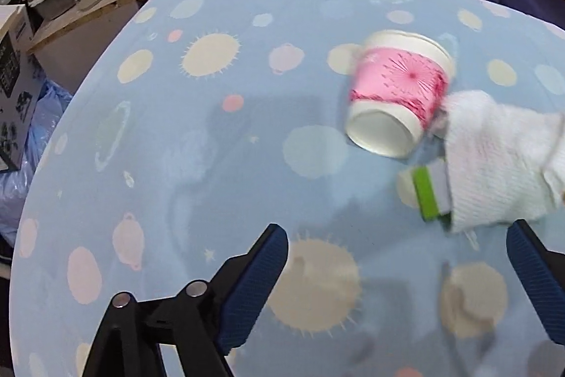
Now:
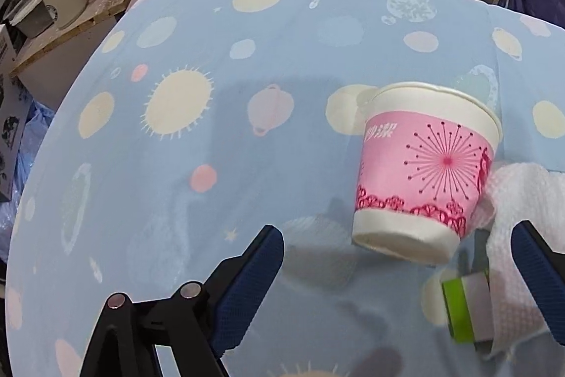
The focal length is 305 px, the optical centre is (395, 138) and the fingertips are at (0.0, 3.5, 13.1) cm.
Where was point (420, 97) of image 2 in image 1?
[394, 38]
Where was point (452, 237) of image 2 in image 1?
[416, 121]
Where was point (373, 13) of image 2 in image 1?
out of view
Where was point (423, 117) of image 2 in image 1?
[396, 50]
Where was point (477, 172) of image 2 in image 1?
[433, 84]
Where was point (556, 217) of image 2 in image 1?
[499, 128]
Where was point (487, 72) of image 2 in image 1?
[451, 38]
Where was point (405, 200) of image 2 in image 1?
[382, 96]
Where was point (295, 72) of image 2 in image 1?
[303, 35]
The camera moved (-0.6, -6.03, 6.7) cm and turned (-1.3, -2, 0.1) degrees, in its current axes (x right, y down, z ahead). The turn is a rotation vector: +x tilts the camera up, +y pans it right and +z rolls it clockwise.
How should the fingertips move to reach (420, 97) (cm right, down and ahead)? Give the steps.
In image 1: (394, 38)
Lens distortion: small
With the camera's turn undone = (394, 38) rotated by (1.3, 2, -0.1) degrees = (405, 30)
Parallax in y = 30 - 97 = -67 px
Pixels from centre = 30 - 138 = -108 px
Depth = (focal length × move down - pixels from centre × move ahead) / parallax = (305 × (-6.03) - (-108) × 6.7) / (-67) = (-1839.15 - (-723.6)) / (-67) = -1115.55 / (-67) = 16.6 cm
Right of the camera = (x - centre x) × depth / focal length = (420 - 395) × 16.6 / 305 = 1.4 cm
Down from the camera = (y - centre y) × depth / focal length = (97 - 138) × 16.6 / 305 = -2.2 cm
Offset = (right, down, depth) - fingertips = (1.4, -2.2, 16.6) - (0.0, 3.5, 13.1) = (1.4, -5.7, 3.5) cm
Between the fingers? no
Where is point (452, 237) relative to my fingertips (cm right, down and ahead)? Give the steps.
In image 1: (416, 121)
Lens distortion: small
With the camera's turn undone = (416, 121) rotated by (1.3, 2, -0.1) degrees = (427, 114)
Parallax in y = 114 - 237 = -123 px
Pixels from centre = 114 - 138 = -24 px
Depth = (focal length × move down - pixels from centre × move ahead) / parallax = (305 × (-6.03) - (-24) × 6.7) / (-123) = (-1839.15 - (-160.8)) / (-123) = -1678.35 / (-123) = 13.6 cm
Right of the camera ≈ 2.7 cm
Down from the camera ≈ 4.7 cm
Offset = (right, down, depth) - fingertips = (2.7, 4.7, 13.6) - (0.0, 3.5, 13.1) = (2.7, 1.2, 0.5) cm
Between the fingers? maybe
